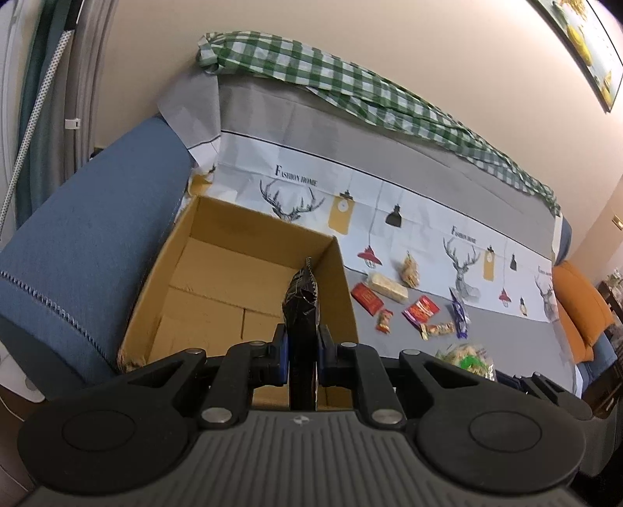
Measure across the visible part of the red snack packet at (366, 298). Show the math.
Real span: about 7.6 cm
Endpoints: (354, 286), (378, 309)
Span in the image = sqrt((378 - 354)^2 + (309 - 286)^2) = 33 px
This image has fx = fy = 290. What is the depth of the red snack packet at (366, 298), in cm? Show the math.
Depth = focal length * real span / span in the image = 290 * 7.6 / 33 = 66.8 cm
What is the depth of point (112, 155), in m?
0.397
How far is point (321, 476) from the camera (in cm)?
4.2
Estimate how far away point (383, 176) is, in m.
0.783
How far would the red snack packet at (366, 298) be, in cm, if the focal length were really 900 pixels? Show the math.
Depth = focal length * real span / span in the image = 900 * 7.6 / 33 = 207.3 cm
